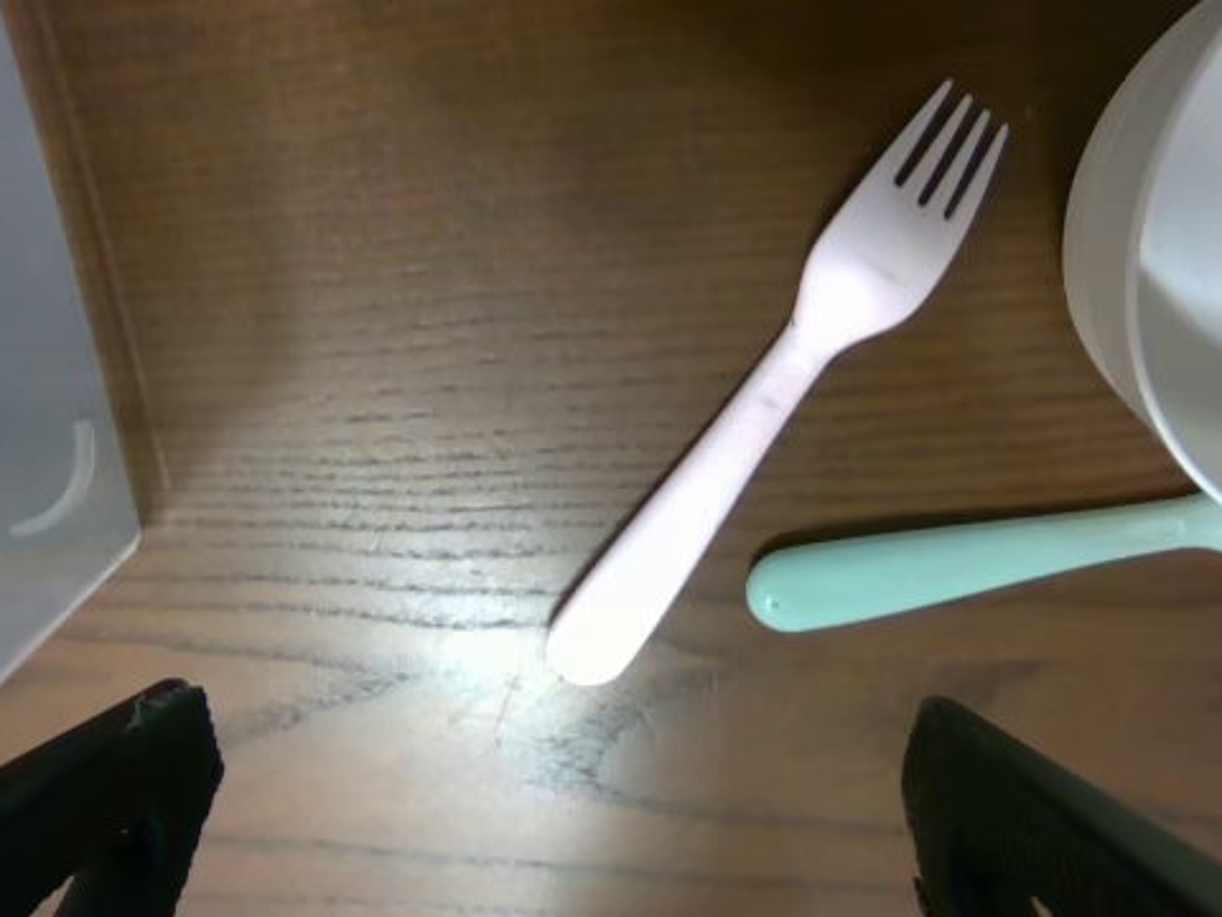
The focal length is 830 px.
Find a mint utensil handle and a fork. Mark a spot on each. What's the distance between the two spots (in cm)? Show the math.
Mint utensil handle: at (851, 582), depth ≈ 20.0 cm
Fork: at (887, 245), depth ≈ 16.9 cm
Difference in the image plane ≈ 7.4 cm
Depth difference = 20.0 − 16.9 = 3.1 cm
Straight-line distance = √(difference in the image plane² + depth difference²) = √(7.4² + 3.1²) = 8.0 cm
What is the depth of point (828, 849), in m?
0.23
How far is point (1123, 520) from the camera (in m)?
0.19
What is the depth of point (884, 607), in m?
0.20
